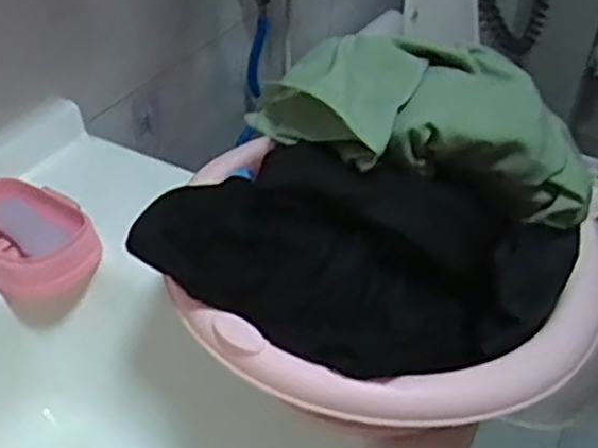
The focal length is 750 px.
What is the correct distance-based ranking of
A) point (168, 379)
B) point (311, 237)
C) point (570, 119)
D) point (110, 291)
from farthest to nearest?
point (570, 119) > point (110, 291) > point (168, 379) > point (311, 237)

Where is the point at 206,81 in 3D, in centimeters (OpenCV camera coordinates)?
(-12.9, -20.0, 104.9)

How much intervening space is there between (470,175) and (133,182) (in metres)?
0.388

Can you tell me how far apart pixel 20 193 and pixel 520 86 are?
1.425 feet

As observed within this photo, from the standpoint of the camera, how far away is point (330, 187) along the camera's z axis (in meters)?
0.445

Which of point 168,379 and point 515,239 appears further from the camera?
point 168,379

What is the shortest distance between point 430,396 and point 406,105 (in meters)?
0.170

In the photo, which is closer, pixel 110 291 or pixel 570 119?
pixel 110 291

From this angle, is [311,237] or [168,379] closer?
[311,237]

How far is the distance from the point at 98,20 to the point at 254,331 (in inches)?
21.46

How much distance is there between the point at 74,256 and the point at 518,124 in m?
0.379

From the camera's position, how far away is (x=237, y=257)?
453mm

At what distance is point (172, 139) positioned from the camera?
0.982m

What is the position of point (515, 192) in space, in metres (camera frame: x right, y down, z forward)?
(0.137, -0.020, 0.479)

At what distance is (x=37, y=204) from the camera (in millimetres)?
658

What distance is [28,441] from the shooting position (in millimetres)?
636

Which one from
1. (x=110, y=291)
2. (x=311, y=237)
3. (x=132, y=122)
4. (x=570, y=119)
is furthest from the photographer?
(x=570, y=119)

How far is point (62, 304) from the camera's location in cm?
64.8

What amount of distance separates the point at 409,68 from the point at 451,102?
0.033 metres

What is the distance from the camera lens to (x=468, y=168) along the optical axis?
46.6cm

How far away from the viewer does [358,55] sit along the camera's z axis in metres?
0.464

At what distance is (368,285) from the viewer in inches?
17.42

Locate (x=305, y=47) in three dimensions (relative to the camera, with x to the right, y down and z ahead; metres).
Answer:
(0.010, -0.286, 1.216)
